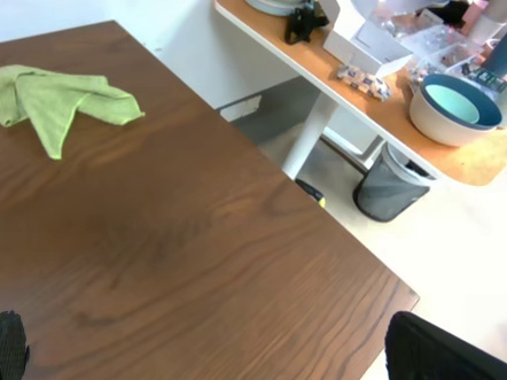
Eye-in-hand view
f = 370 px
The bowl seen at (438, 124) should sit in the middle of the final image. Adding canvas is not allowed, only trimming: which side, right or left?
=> left
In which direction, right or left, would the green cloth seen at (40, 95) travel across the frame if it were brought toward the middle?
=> right
